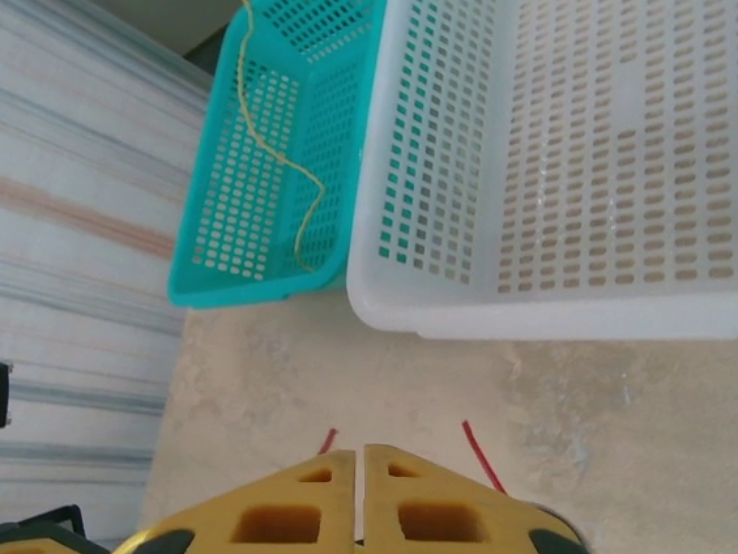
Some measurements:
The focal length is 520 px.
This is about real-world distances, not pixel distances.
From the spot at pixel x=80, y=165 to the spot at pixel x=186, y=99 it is nineteen centimetres.
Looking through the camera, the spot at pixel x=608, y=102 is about thirty-four centimetres away.
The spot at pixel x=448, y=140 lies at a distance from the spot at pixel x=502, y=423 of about twenty centimetres.
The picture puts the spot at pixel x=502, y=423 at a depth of thirty-four centimetres.
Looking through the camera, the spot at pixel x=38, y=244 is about sixty-three centimetres away.
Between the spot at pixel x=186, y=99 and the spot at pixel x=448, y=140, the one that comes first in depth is the spot at pixel x=448, y=140.
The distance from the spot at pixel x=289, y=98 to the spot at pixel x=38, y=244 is thirty-six centimetres.
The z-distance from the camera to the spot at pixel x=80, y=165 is sixty-seven centimetres.
